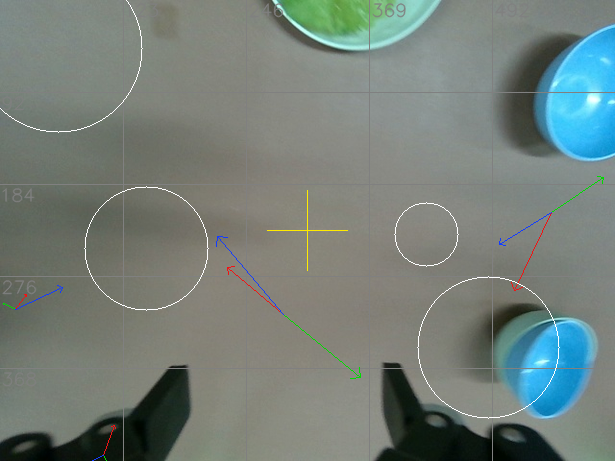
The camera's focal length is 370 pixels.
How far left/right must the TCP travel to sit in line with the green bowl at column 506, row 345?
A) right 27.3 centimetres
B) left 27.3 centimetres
A
